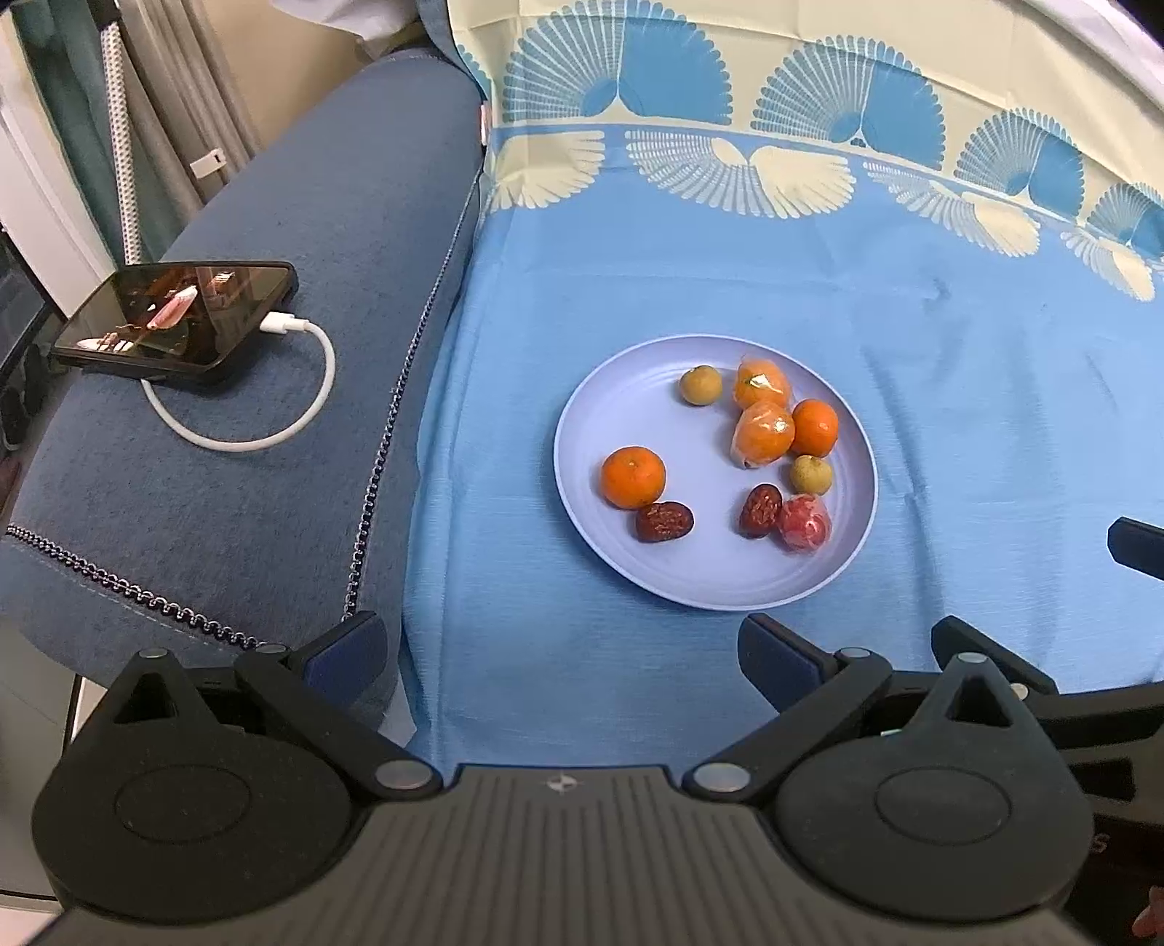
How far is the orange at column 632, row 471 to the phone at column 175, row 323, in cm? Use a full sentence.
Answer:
The orange at column 632, row 471 and the phone at column 175, row 323 are 25.4 cm apart.
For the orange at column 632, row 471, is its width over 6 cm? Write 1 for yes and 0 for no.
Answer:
0
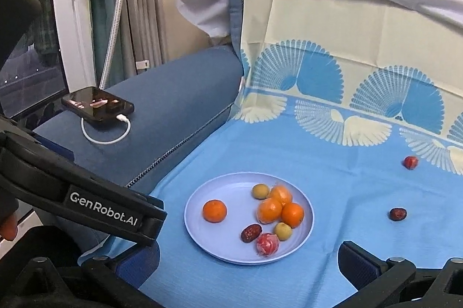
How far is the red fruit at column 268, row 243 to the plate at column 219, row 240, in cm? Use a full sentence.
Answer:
The red fruit at column 268, row 243 and the plate at column 219, row 240 are 7.8 cm apart.
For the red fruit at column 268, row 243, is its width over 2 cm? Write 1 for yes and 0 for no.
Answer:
1
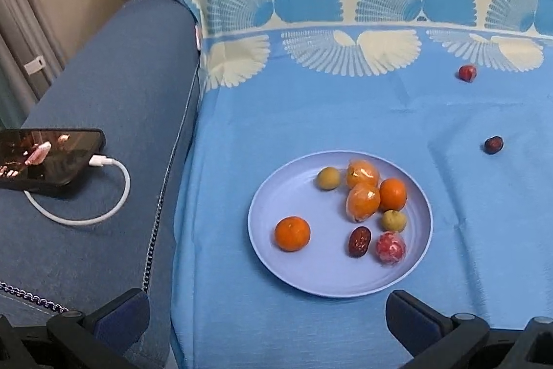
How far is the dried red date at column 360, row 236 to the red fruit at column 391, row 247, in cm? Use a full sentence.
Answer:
The dried red date at column 360, row 236 and the red fruit at column 391, row 247 are 3.5 cm apart.
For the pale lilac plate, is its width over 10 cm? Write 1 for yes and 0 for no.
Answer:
1
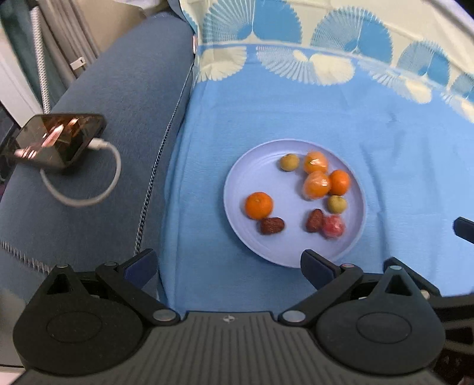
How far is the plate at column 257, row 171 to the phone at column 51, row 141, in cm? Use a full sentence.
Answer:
The plate at column 257, row 171 and the phone at column 51, row 141 are 27.7 cm apart.
